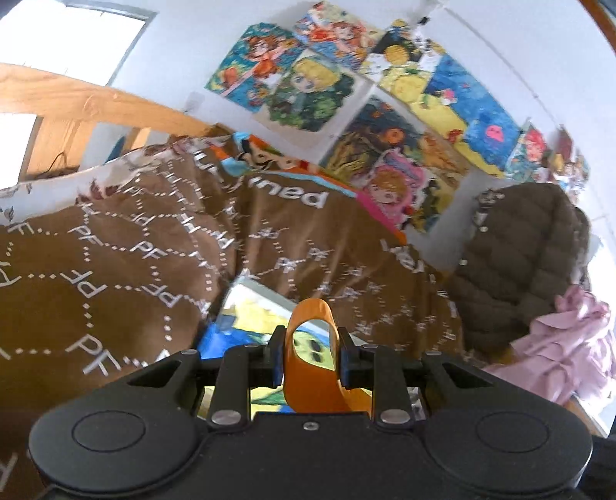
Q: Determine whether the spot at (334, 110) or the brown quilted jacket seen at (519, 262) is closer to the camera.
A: The brown quilted jacket seen at (519, 262), by the look of it.
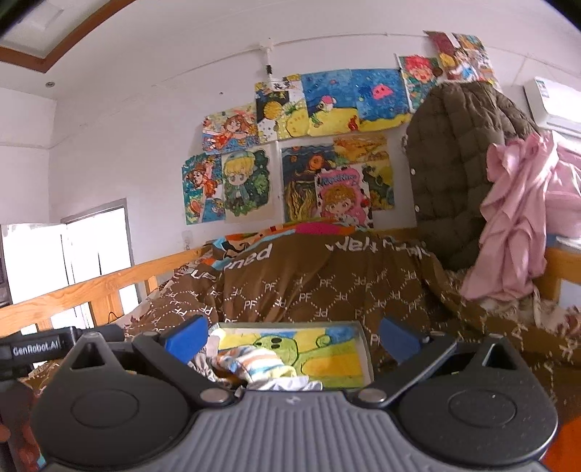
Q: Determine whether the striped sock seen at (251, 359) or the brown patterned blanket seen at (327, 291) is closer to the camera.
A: The striped sock, by the look of it.
